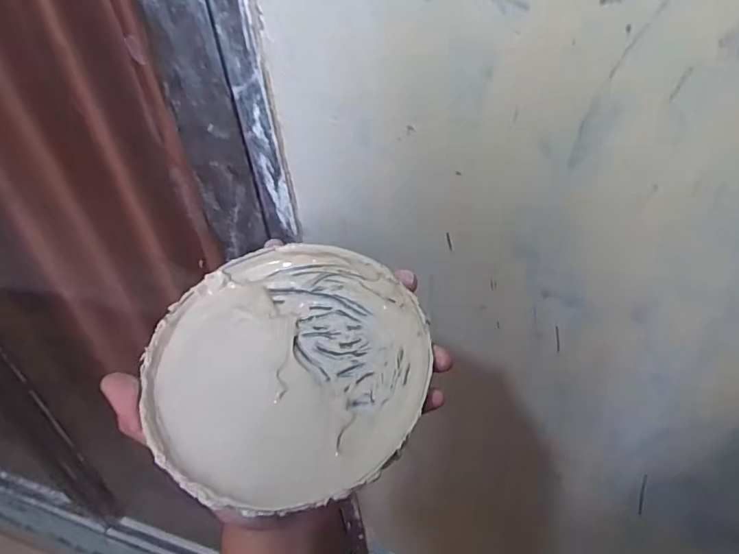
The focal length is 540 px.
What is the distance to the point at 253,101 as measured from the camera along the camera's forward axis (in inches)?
16.80

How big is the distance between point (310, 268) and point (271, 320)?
4.2 centimetres

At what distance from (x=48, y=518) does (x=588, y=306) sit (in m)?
1.599

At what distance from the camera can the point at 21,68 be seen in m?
0.890

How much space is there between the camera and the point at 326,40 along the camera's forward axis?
37.0 cm

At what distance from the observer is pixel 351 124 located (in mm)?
405

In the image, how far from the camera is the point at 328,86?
39.1cm

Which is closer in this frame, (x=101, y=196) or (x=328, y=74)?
(x=328, y=74)

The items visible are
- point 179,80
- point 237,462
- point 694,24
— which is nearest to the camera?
point 237,462

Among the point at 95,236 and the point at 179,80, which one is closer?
the point at 179,80

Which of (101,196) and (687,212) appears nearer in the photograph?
(687,212)

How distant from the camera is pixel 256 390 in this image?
0.281m

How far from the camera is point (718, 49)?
0.296 m

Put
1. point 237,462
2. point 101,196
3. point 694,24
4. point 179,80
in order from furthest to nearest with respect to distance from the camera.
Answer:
point 101,196
point 179,80
point 694,24
point 237,462

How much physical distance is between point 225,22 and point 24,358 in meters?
0.894

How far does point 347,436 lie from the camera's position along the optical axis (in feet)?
0.852

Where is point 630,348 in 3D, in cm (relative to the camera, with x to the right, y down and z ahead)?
(21.3, 5.8, 43.9)

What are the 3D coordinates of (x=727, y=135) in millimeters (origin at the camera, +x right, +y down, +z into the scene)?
(212, -84, 319)

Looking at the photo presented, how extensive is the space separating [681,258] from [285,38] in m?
0.318

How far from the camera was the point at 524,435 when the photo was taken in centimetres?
54.9

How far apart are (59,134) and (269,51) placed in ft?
2.535

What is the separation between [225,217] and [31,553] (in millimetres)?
1604

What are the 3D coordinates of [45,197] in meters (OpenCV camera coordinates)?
(-0.596, -0.147, 0.990)
